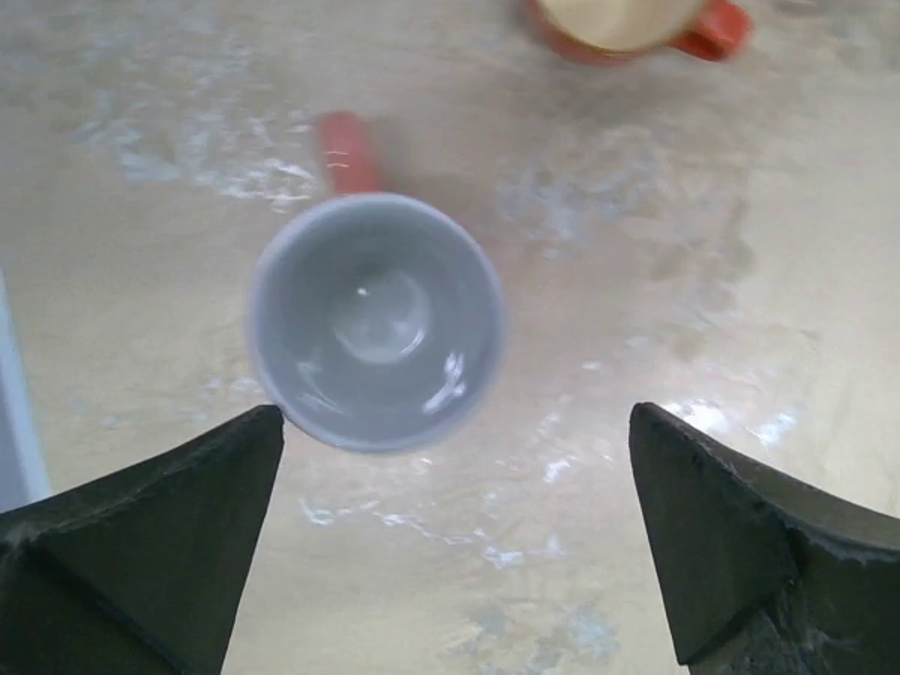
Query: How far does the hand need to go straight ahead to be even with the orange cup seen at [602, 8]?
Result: Along the tool axis, the orange cup seen at [602, 8] sits beyond the tool tip by 16.4 cm.
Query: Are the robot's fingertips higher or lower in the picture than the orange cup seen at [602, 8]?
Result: The robot's fingertips are lower in the picture.
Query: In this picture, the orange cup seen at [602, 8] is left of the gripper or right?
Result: To grasp the orange cup seen at [602, 8], the jaws have to slide right.
